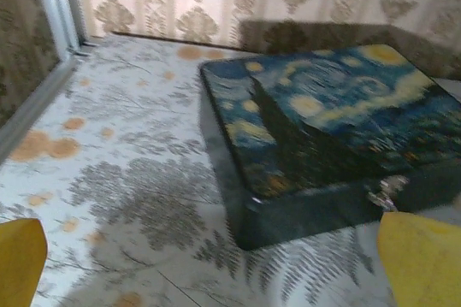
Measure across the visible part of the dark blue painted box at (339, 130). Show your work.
Real size ≈ 18.8 cm
Edge pixels: (321, 51), (361, 222)
Size in pixels = √((361 − 321)² + (222 − 51)²) = 176 px
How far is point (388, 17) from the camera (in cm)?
47.7
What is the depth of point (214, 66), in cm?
35.8
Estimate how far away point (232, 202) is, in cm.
29.0
